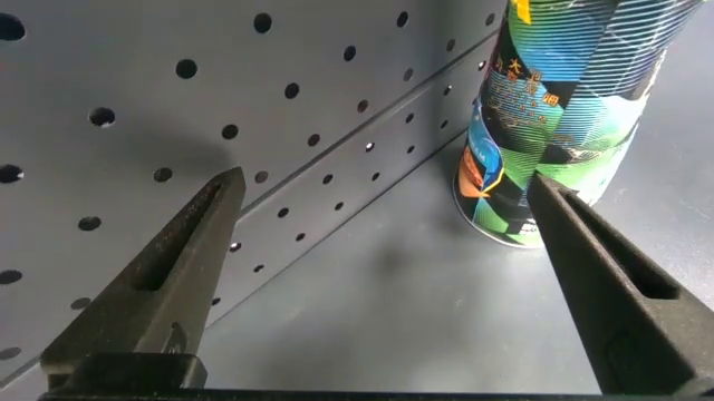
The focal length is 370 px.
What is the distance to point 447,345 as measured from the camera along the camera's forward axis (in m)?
0.156

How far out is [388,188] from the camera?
0.204 m

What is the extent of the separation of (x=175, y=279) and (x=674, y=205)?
0.219 meters

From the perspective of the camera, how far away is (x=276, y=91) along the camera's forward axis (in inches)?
4.84

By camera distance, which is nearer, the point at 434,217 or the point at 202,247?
the point at 202,247

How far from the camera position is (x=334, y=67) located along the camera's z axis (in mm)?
132

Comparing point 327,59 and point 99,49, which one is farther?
point 327,59

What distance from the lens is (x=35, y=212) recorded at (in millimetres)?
98

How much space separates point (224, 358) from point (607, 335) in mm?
148

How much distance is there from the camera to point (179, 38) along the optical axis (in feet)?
0.310

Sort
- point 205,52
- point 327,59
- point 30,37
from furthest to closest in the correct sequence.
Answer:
1. point 327,59
2. point 205,52
3. point 30,37

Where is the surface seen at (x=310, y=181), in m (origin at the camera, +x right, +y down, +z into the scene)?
(-0.020, -0.010, 0.161)

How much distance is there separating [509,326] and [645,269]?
8.2cm

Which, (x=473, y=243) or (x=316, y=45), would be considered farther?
(x=473, y=243)

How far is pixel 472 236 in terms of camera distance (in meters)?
0.182

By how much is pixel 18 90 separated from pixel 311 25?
7.8 cm

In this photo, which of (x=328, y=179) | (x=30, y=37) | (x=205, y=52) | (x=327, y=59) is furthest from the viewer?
(x=328, y=179)

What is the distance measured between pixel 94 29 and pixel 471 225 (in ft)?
0.541

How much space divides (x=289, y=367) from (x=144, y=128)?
4.47 inches

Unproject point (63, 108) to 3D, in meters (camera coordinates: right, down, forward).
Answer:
(-0.072, -0.023, 0.088)

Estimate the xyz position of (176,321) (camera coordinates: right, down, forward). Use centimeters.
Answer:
(-4.0, 2.6, 8.1)

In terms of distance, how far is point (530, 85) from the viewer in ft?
0.397

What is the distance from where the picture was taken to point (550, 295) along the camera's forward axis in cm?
16.2
